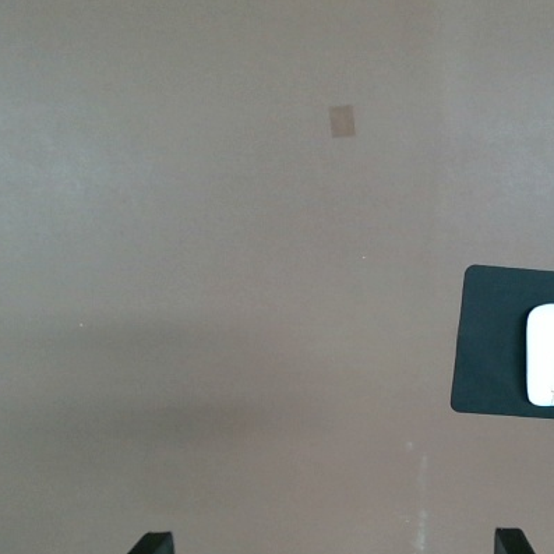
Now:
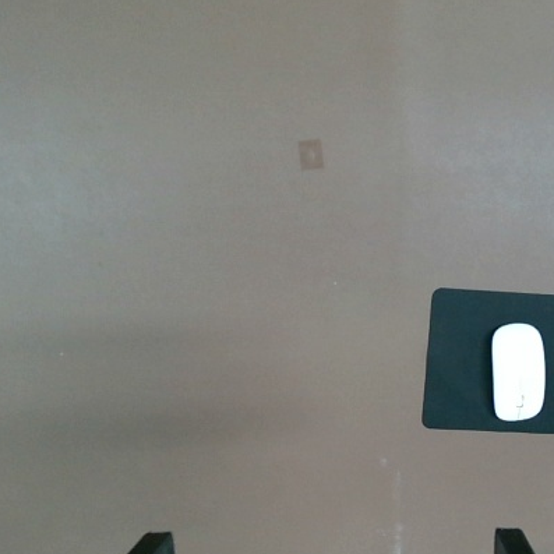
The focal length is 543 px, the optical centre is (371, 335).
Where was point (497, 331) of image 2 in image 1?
[532, 311]
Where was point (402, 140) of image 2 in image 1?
[438, 107]
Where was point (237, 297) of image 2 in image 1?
[262, 270]
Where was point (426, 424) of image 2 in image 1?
[454, 408]
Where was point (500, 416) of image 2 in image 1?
[533, 401]
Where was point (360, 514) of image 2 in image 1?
[383, 499]
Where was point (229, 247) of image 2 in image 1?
[255, 217]
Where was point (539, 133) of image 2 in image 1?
out of view
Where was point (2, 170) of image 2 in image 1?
[23, 133]
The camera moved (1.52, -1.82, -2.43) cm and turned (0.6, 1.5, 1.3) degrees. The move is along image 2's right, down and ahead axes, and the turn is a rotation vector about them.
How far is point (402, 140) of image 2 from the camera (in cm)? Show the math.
In image 1: (438, 107)
Lens distortion: small
Without the rotation = (438, 107) rotated by (-0.6, -1.5, -1.3) degrees = (418, 113)
Parallax in y = 113 - 140 = -27 px
Pixels from centre = 113 - 335 = -222 px
Depth = (focal length * move down - pixels from centre * move ahead) / parallax = (543 * (-1.82) - (-222) * (-2.43)) / (-27) = (-988.26 - 539.46) / (-27) = -1527.72 / (-27) = 56.6 cm
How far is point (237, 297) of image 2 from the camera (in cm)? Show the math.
In image 1: (262, 270)
Lens distortion: small
Without the rotation = (262, 270) rotated by (-0.6, -1.5, -1.3) degrees = (246, 278)
Parallax in y = 278 - 297 = -19 px
Pixels from centre = 278 - 335 = -57 px
Depth = (focal length * move down - pixels from centre * move ahead) / parallax = (543 * (-1.82) - (-57) * (-2.43)) / (-19) = (-988.26 - 138.51) / (-19) = -1126.77 / (-19) = 59.3 cm
